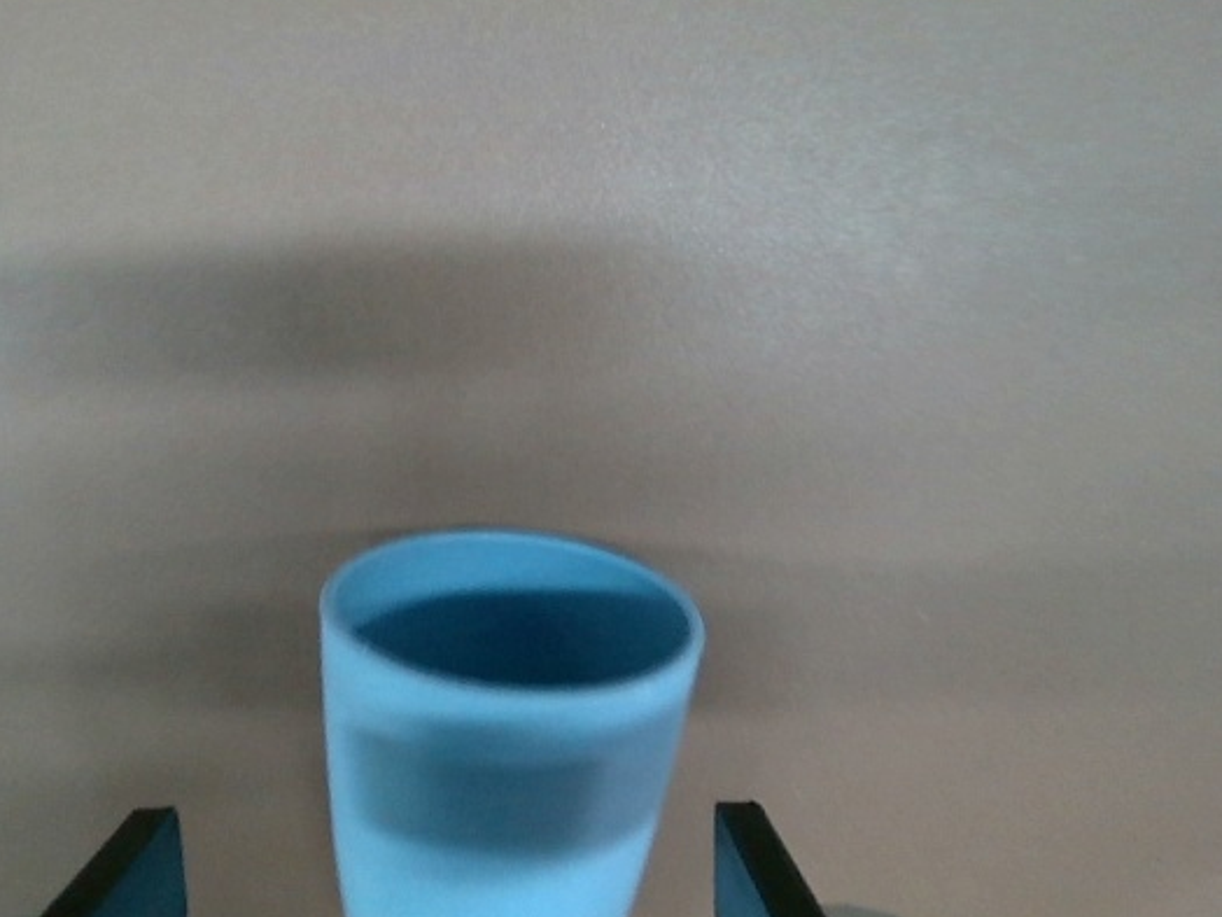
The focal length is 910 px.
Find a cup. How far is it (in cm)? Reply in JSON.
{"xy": [511, 668], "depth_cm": 21.8}
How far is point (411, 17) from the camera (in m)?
0.194
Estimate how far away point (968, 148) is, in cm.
19.2
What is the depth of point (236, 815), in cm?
24.3
